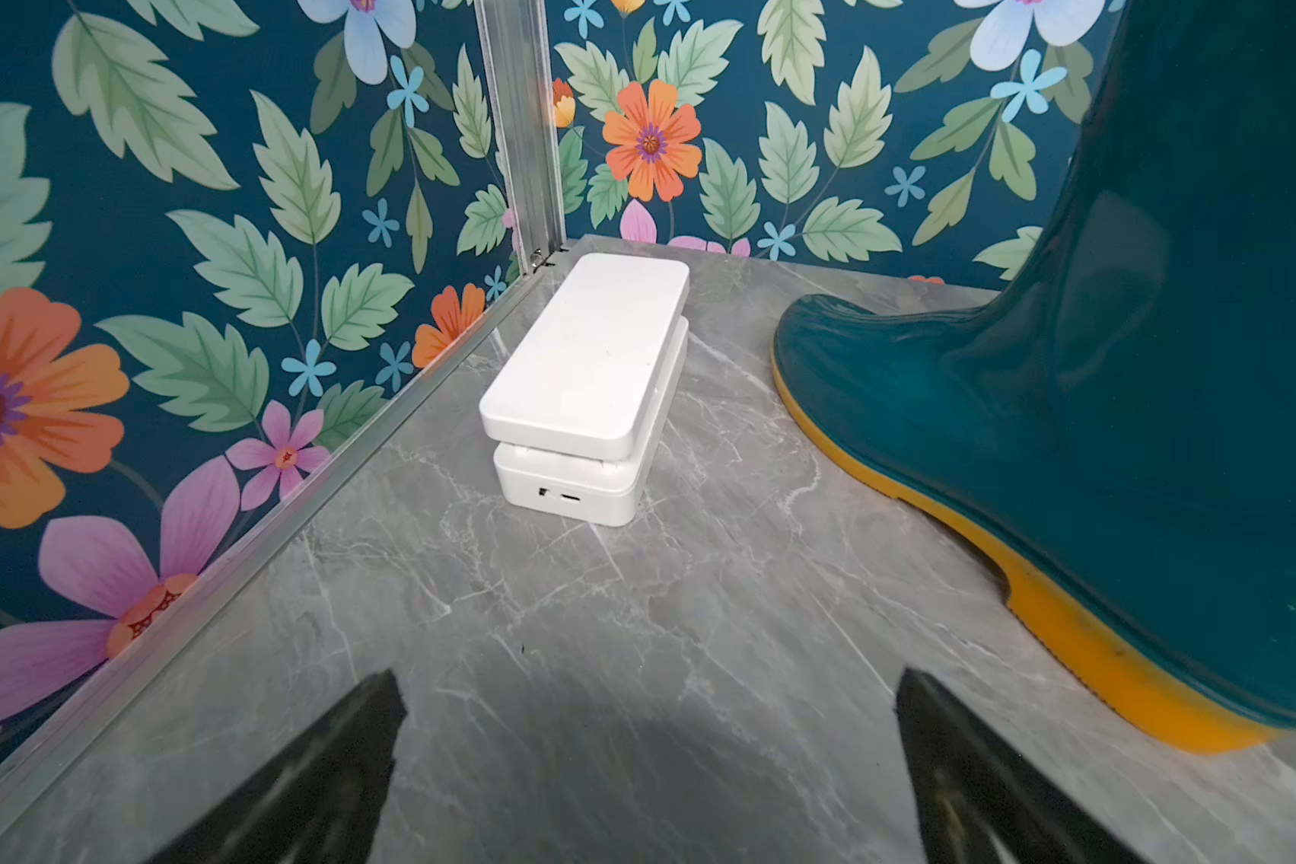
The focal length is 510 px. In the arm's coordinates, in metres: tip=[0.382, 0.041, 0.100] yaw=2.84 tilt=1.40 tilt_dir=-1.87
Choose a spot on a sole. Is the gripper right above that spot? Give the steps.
Sole: pixel (1141, 690)
Spot straight below the gripper: (657, 855)
Gap right in the image ≈ 0.158 m
Gap up in the image ≈ 0.034 m
Image right, in the arm's axes = (cos(yaw), sin(yaw)) = (cos(2.84), sin(2.84)) = (-0.955, 0.297)
Image up, in the arm's axes = (-sin(yaw), cos(yaw)) = (-0.297, -0.955)
Move = gap right · image right + gap up · image up = 0.158 · (-0.955, 0.297) + 0.034 · (-0.297, -0.955) = (-0.161, 0.014) m
Goal = tip + move = (0.382, 0.041) + (-0.161, 0.014) = (0.221, 0.055) m
Length of the move = √((-0.161)² + 0.014²) = 0.162 m
Lined up (within 0.02 m)? 0.162 ≥ 0.02, so no
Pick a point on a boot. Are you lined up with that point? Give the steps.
Boot: pixel (1151, 431)
Spot straight below the gripper: (657, 855)
Gap right in the image ≈ 0.148 m
Gap up in the image ≈ 0.072 m
Image right, in the arm's axes = (cos(yaw), sin(yaw)) = (cos(2.84), sin(2.84)) = (-0.955, 0.297)
Image up, in the arm's axes = (-sin(yaw), cos(yaw)) = (-0.297, -0.955)
Move = gap right · image right + gap up · image up = 0.148 · (-0.955, 0.297) + 0.072 · (-0.297, -0.955) = (-0.163, -0.025) m
Goal = tip + move = (0.382, 0.041) + (-0.163, -0.025) = (0.219, 0.016) m
Length of the move = √((-0.163)² + (-0.025)²) = 0.165 m
Lined up (within 0.02 m)? 0.165 ≥ 0.02, so no
